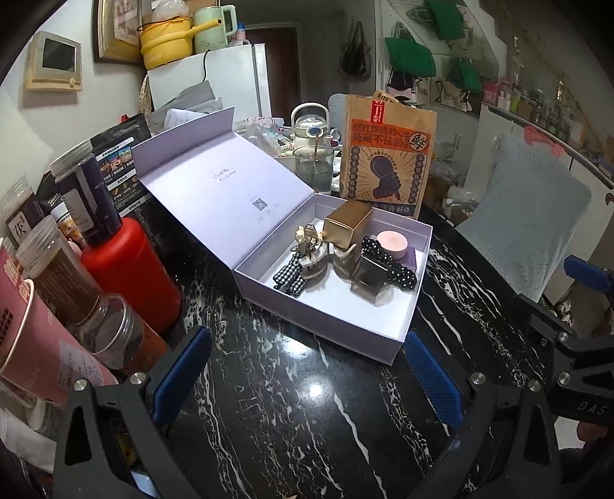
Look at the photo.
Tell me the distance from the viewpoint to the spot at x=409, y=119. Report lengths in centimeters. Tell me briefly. The spot at x=409, y=119 lies at roughly 29.7 cm from the camera.
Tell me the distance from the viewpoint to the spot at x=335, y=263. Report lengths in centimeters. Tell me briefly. The spot at x=335, y=263 lies at roughly 34.4 cm from the camera.
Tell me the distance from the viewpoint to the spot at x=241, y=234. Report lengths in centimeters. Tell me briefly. The spot at x=241, y=234 lies at roughly 32.0 cm from the camera.
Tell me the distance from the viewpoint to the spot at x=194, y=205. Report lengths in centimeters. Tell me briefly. The spot at x=194, y=205 lies at roughly 30.7 cm from the camera.
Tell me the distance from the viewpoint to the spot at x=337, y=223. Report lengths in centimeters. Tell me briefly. The spot at x=337, y=223 lies at roughly 32.0 cm from the camera.
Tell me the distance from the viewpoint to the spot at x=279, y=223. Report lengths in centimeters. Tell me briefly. The spot at x=279, y=223 lies at roughly 35.9 cm from the camera.
